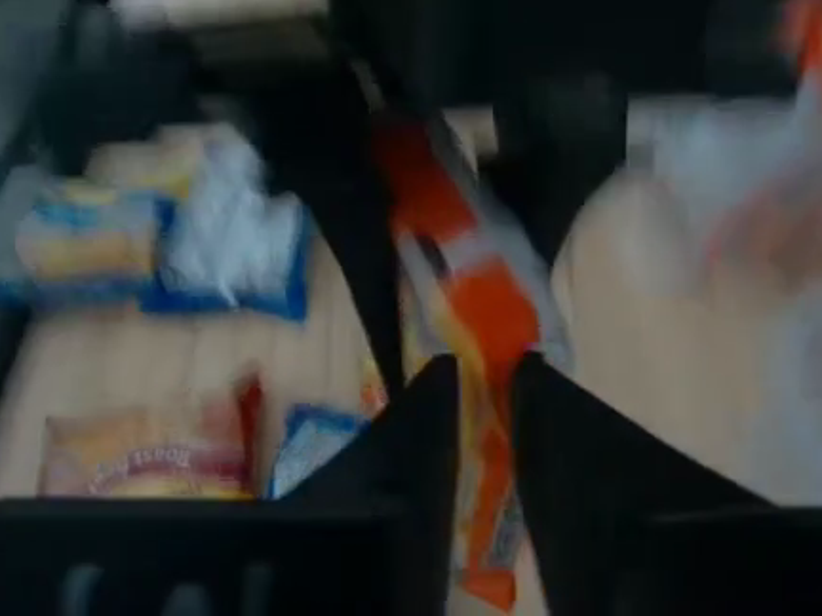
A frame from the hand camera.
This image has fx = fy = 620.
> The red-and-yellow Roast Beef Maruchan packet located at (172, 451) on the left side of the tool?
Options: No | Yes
Yes
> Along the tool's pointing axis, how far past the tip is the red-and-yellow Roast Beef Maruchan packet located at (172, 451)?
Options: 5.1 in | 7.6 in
7.6 in
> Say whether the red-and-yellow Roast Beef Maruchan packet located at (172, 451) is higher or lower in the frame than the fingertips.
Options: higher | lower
lower
